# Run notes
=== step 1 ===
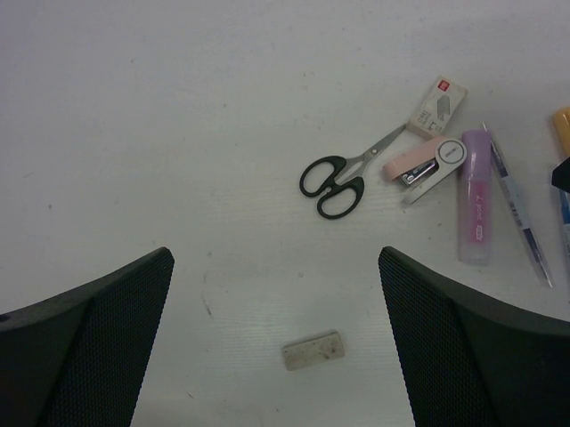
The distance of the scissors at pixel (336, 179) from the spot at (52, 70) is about 35.2cm.
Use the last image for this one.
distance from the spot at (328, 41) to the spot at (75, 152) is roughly 29.7cm
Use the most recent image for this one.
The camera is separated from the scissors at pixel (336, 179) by 33.0cm.
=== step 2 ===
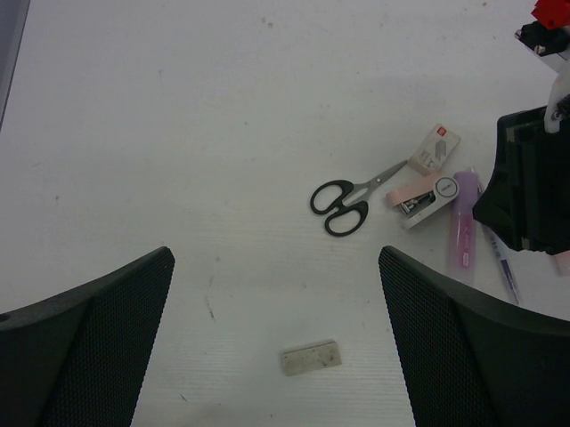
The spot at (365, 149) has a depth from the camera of 37.9cm.
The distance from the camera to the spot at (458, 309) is 8.4cm.
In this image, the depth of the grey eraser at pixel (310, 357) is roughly 32.5cm.
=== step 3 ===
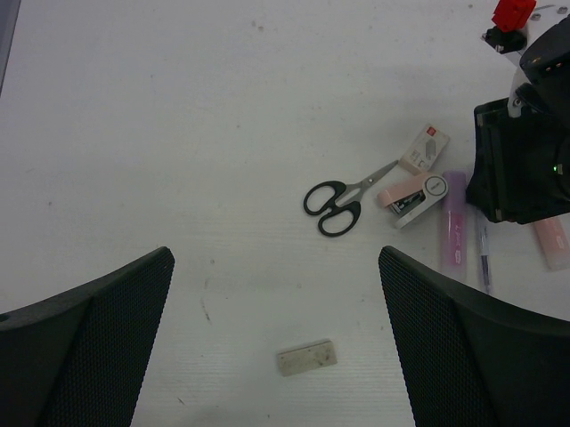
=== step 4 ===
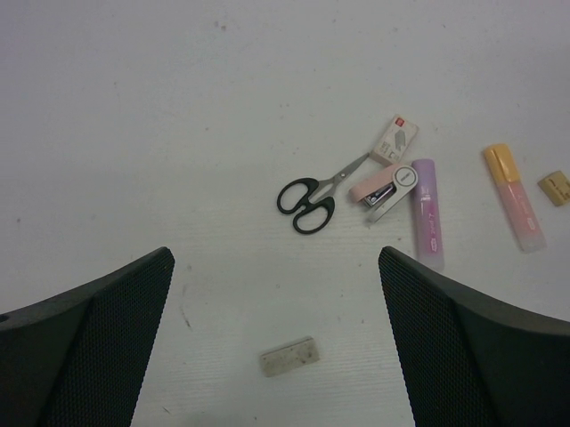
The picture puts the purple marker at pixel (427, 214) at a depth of 35.1cm.
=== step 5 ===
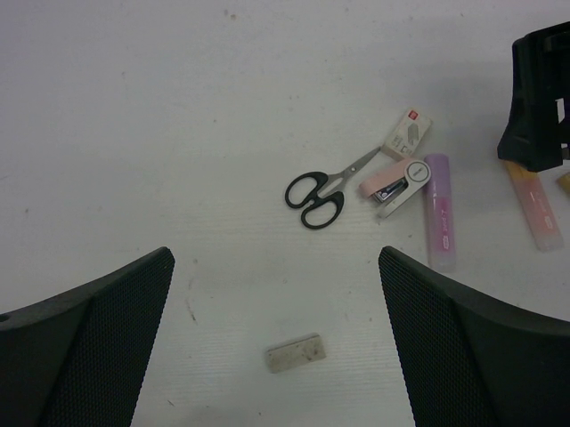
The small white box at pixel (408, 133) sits 35.7cm from the camera.
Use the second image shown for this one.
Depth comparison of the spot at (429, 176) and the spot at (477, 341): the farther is the spot at (429, 176).
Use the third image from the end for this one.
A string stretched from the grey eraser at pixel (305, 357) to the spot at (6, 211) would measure 35.4cm.
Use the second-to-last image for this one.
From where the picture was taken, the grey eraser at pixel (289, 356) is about 32.9cm away.
